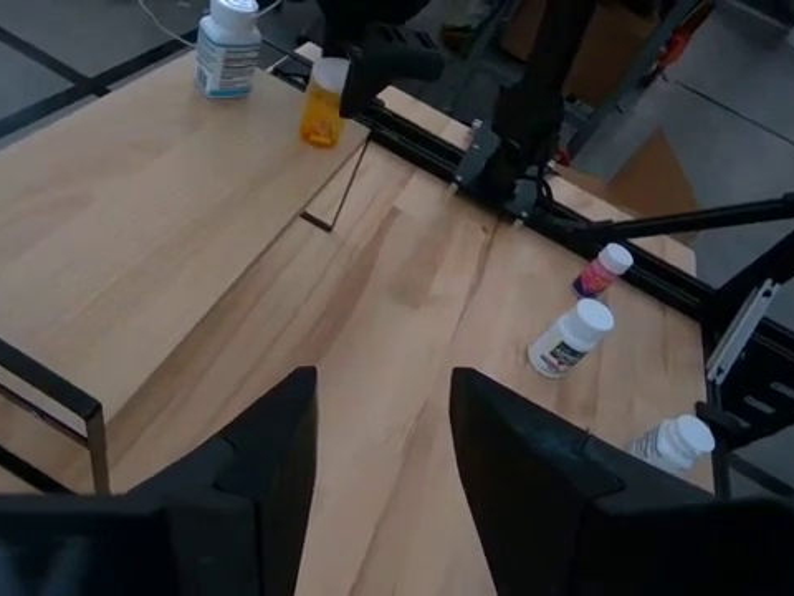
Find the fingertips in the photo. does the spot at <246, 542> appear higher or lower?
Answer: lower
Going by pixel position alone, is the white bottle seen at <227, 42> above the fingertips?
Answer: yes
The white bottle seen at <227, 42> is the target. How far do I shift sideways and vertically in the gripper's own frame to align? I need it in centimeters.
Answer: left 11.1 cm and up 11.0 cm
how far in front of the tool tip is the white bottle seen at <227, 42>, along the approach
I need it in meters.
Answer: 0.413 m
